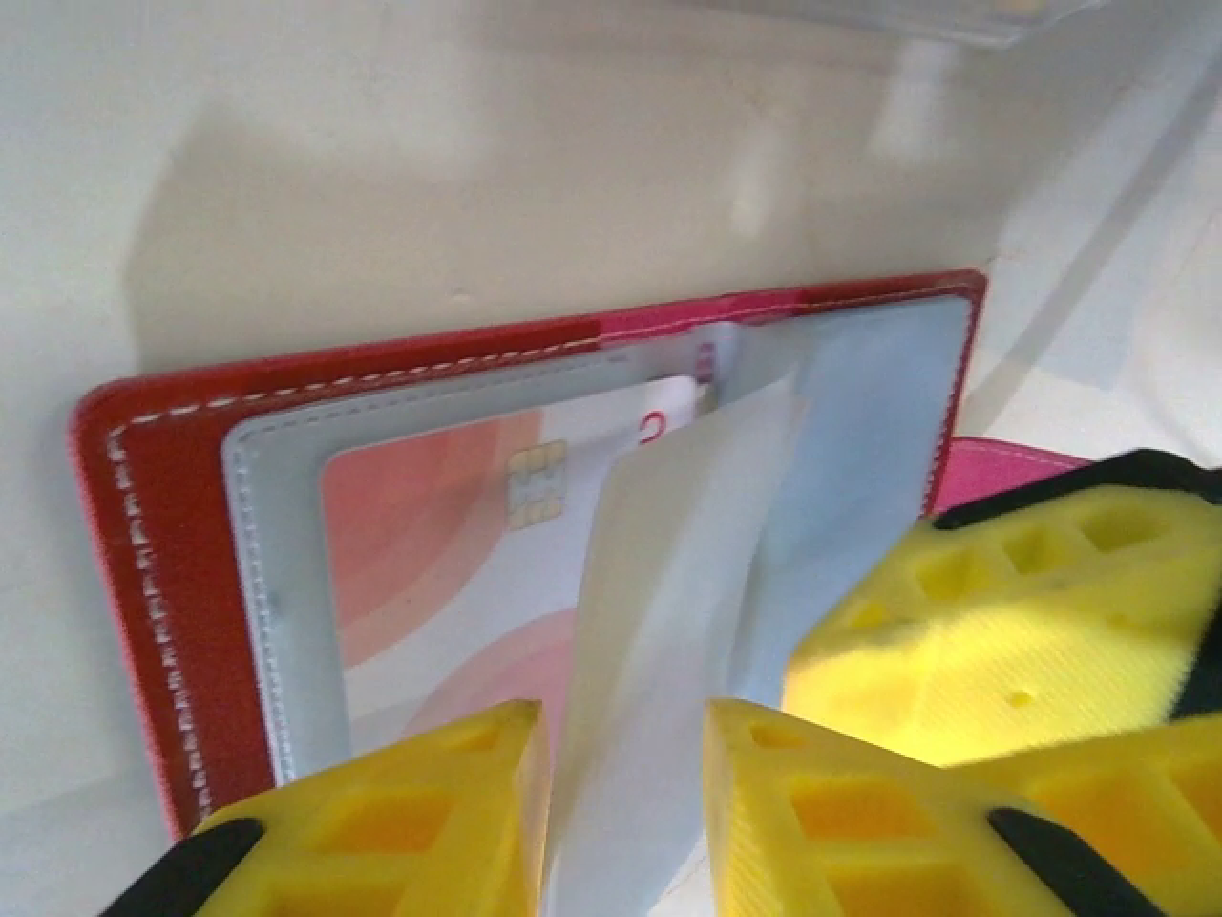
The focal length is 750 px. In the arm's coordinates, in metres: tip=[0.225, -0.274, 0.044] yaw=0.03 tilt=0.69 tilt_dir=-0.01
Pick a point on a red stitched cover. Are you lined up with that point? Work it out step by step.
Red stitched cover: pixel (146, 434)
Going straight down, the gripper lands at: (522, 643)
Offset right in the picture ≈ -0.037 m
Offset up in the picture ≈ 0.045 m
Picture right, in the arm's axes = (cos(yaw), sin(yaw)) = (cos(0.03), sin(0.03)) = (1.000, 0.030)
Picture up, in the arm's axes = (-sin(yaw), cos(yaw)) = (-0.030, 1.000)
Move = offset right × picture right + offset up × picture up = -0.037 × (1.000, 0.030) + 0.045 × (-0.030, 1.000) = (-0.038, 0.044) m
New position = tip + move = (0.225, -0.274) + (-0.038, 0.044) = (0.187, -0.230) m
Distance to move = √((-0.038)² + 0.044²) = 0.058 m
Lined up (within 0.02 m)? 0.058 ≥ 0.02, so no
